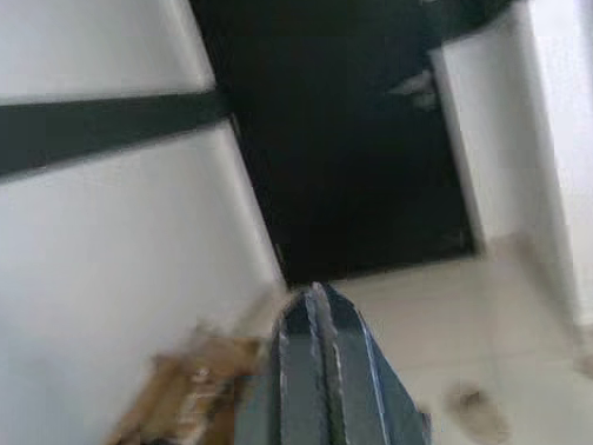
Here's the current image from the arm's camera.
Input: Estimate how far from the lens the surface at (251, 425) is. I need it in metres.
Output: The camera is separated from the surface at (251, 425) by 0.075 m.
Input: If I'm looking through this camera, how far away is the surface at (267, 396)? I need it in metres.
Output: The z-distance from the camera to the surface at (267, 396) is 0.078 m.
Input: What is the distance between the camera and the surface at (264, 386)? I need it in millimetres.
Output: In this image, the depth of the surface at (264, 386) is roughly 80 mm.
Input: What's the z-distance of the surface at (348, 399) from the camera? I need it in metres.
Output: The camera is separated from the surface at (348, 399) by 0.072 m.
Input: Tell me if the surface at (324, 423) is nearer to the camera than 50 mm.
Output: No
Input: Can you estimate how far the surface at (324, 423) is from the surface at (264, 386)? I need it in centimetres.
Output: In the real scene, the surface at (264, 386) and the surface at (324, 423) are separated by 1.3 cm, point to point.
